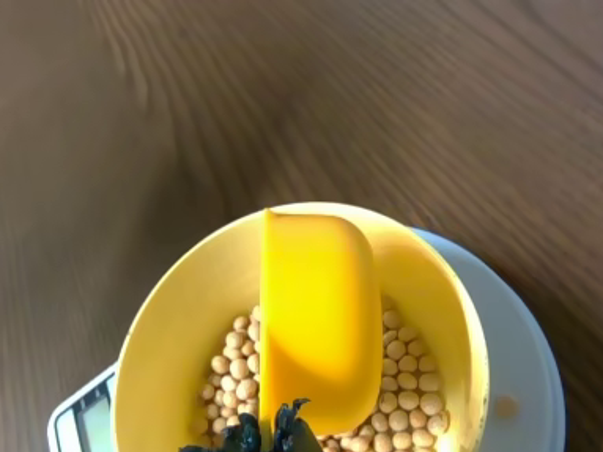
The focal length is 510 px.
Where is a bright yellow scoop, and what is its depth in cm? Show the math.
Location: (318, 276)
Edges: (321, 216), (321, 433)
Span in the image = 433 - 216 = 217 px
Actual span ≈ 5.8 cm
Distance = focal length × actual span / span in the image = 510 × 5.8 / 217 = 13.6 cm
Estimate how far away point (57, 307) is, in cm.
32.9
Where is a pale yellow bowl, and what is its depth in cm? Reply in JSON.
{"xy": [203, 293], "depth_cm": 19.7}
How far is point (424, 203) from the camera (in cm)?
26.0
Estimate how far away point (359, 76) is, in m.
0.320
